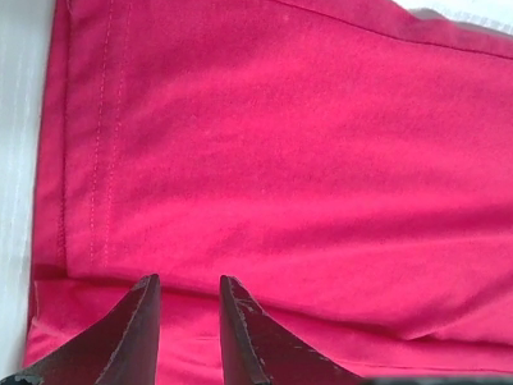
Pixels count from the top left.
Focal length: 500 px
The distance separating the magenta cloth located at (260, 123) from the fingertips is 3.2 in.
